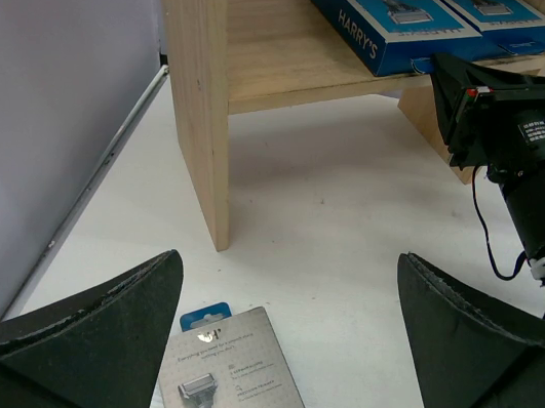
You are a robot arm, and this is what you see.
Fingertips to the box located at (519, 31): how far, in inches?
roughly 16 in
